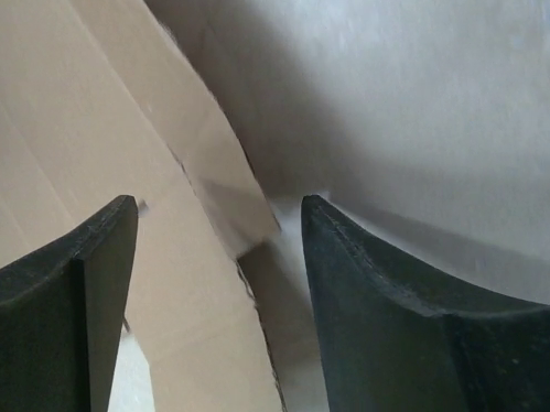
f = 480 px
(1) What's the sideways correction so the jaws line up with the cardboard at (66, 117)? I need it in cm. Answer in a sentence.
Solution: In the left-right direction, the cardboard at (66, 117) is displaced from the claw by 7.0 cm left.
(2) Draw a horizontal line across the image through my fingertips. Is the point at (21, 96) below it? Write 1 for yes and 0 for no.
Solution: 0.
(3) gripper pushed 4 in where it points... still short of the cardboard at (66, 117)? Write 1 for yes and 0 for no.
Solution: 0
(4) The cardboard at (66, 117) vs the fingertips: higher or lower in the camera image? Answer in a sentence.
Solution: In the camera image, the cardboard at (66, 117) appears higher than the fingertips.
